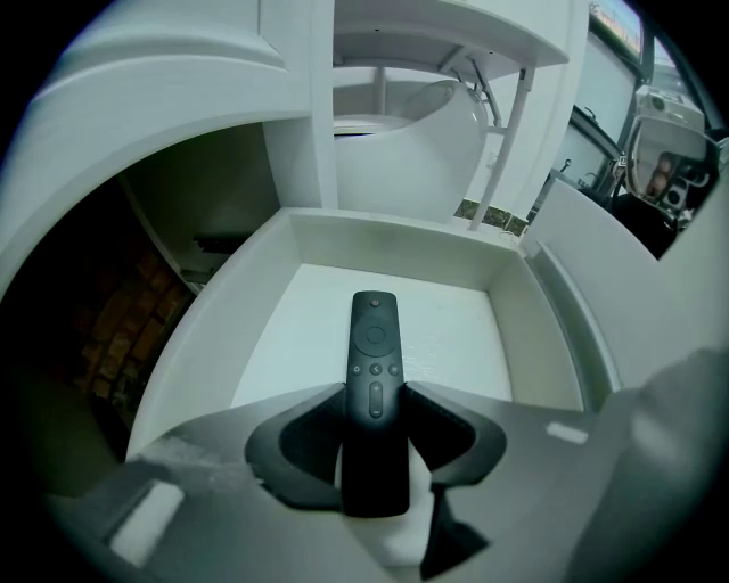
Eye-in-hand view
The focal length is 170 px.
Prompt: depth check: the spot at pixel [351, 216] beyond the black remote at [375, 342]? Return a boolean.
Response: true

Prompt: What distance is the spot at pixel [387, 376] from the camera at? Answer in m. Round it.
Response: Its depth is about 0.11m.

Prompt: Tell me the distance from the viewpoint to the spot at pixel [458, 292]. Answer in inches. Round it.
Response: I'd say 6in.

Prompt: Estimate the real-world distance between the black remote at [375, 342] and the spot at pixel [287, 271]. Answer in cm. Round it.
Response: approx 11cm

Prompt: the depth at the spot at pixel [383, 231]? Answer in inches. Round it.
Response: 6in or so.

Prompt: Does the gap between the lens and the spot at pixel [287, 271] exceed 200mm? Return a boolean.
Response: false

